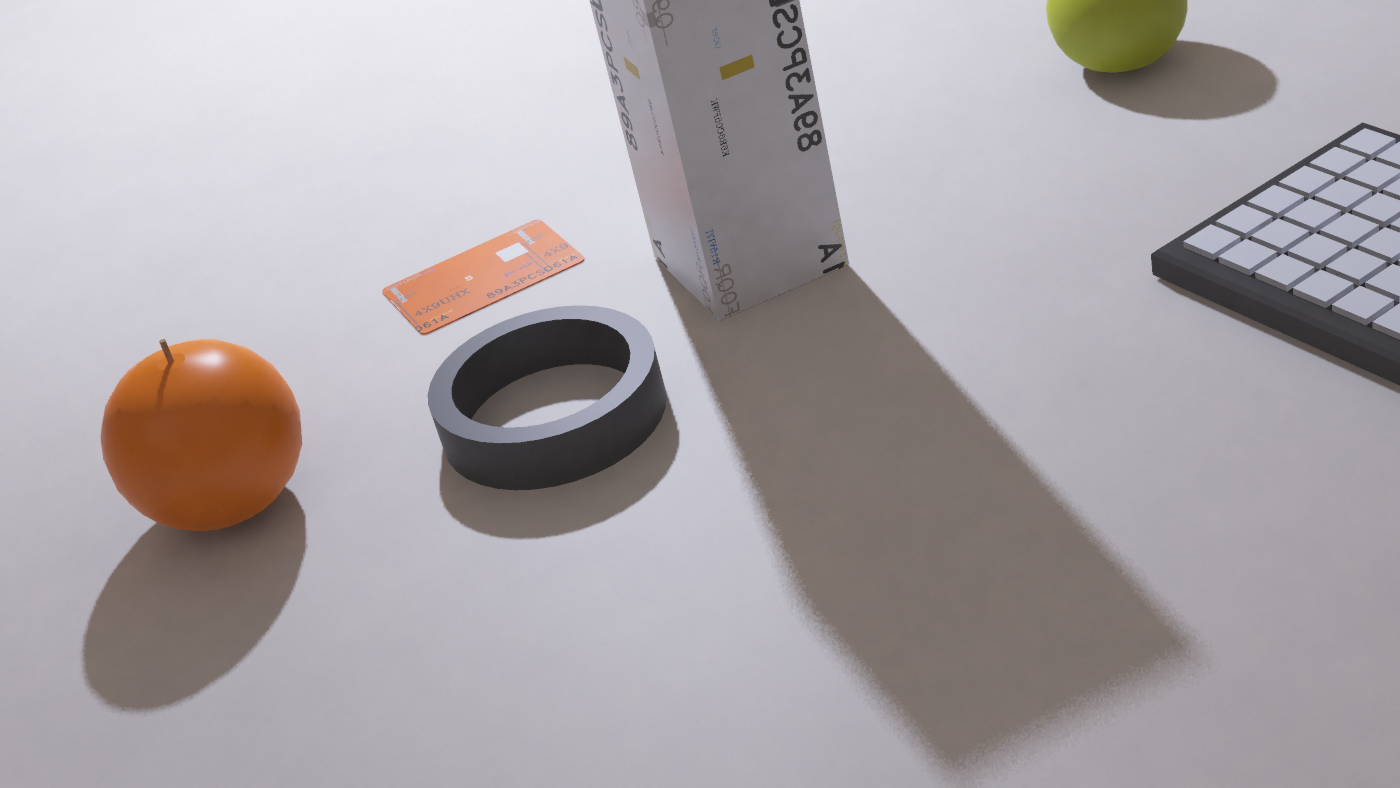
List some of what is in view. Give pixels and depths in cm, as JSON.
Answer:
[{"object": "card", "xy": [482, 276], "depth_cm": 94.6}]

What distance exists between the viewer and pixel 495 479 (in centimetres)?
80.4

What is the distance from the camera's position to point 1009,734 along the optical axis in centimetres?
64.3

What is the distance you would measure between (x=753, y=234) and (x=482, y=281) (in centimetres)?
15.1

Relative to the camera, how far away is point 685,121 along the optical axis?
0.820 m

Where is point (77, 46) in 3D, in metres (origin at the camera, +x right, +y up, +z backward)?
(-0.402, 0.224, -1.294)

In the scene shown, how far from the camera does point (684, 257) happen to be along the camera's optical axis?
2.897 feet

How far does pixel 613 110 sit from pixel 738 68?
9.89 inches

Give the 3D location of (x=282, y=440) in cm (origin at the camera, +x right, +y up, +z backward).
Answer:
(-16.7, -1.9, -80.0)

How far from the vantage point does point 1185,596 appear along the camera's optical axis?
67.7 cm

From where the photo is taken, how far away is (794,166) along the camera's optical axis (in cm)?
85.3

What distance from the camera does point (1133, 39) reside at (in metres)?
0.949

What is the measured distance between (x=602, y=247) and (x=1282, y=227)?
0.313 metres

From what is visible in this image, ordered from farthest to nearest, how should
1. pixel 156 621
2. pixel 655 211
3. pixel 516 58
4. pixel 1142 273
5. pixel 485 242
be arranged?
pixel 516 58, pixel 485 242, pixel 655 211, pixel 1142 273, pixel 156 621

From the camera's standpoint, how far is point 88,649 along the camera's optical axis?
0.776 m

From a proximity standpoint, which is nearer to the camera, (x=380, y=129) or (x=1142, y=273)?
(x=1142, y=273)

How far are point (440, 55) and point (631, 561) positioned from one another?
504 millimetres

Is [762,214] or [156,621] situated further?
[762,214]
